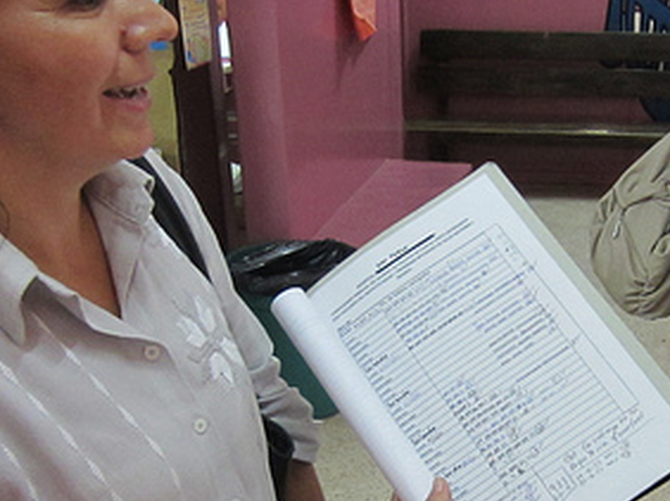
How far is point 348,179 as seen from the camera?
4461 millimetres

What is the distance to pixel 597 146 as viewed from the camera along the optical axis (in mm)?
6111

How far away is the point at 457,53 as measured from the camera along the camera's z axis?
20.5 feet

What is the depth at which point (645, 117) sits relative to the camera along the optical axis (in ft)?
19.9

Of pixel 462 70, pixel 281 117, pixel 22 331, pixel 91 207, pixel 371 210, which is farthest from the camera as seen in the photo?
pixel 462 70

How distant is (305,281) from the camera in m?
3.20

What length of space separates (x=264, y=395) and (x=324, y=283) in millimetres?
196

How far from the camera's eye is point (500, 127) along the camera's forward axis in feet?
20.1

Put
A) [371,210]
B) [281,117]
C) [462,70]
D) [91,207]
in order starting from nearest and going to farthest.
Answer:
1. [91,207]
2. [281,117]
3. [371,210]
4. [462,70]

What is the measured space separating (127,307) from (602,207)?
1.67m

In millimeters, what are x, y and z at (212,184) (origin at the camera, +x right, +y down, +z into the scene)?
(-445, -240, 3879)

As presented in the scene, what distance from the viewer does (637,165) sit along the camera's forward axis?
7.88 ft

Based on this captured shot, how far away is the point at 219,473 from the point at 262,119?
2825 mm

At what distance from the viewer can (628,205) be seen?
2.33 m

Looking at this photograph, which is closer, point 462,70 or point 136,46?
point 136,46

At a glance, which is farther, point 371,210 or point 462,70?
point 462,70

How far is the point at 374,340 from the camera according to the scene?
44.4 inches

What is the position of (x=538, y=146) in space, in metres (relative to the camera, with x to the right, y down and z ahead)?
(1.28, -0.66, 6.28)

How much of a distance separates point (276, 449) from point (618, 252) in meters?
1.31

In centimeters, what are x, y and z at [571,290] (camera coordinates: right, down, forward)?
(27, 4, 111)

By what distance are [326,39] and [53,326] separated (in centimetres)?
339

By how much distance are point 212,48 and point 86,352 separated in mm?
2923
